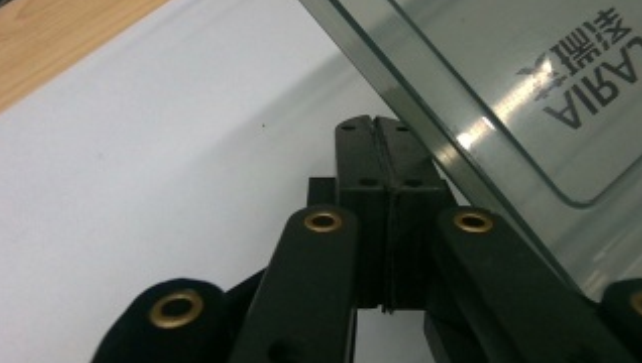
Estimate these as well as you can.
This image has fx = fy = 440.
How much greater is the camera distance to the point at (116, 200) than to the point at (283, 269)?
approx. 6.9 cm
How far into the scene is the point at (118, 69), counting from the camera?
approx. 16.2 cm
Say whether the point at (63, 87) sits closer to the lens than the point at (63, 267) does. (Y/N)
N
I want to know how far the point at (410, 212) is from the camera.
approx. 8.3 cm
